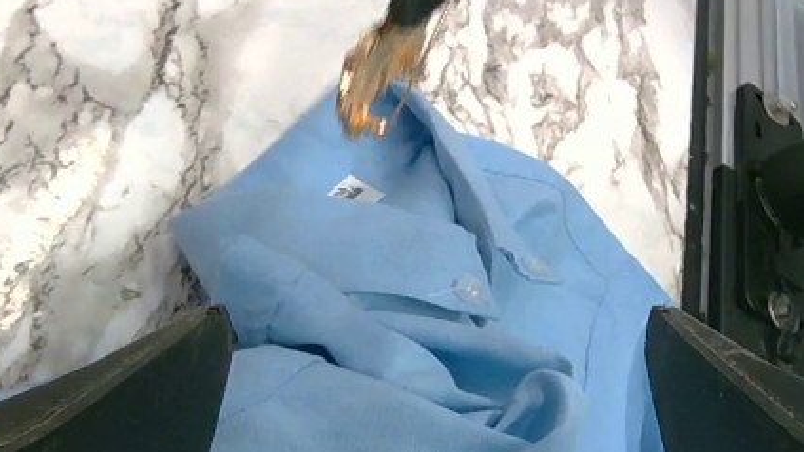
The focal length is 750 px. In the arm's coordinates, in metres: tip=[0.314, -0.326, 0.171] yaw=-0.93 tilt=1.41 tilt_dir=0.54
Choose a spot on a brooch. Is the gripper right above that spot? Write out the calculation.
Brooch: pixel (371, 78)
Where the gripper would land: (337, 385)
Error right in the picture ≈ -0.021 m, ignoring height (the point only appears right of the landing spot because of the viewpoint)
Error up in the picture ≈ 0.048 m
Picture right, in the arm's axes = (cos(yaw), sin(yaw)) = (cos(-0.93), sin(-0.93)) = (0.598, -0.802)
Picture up, in the arm's axes = (-sin(yaw), cos(yaw)) = (0.802, 0.598)
Move = error right · picture right + error up · picture up = -0.021 · (0.598, -0.802) + 0.048 · (0.802, 0.598) = (0.026, 0.046) m
Target = tip + move = (0.314, -0.326) + (0.026, 0.046) = (0.340, -0.280) m
Length of the move = √(0.026² + 0.046²) = 0.053 m
Lined up (within 0.02 m)? 0.053 ≥ 0.02, so no
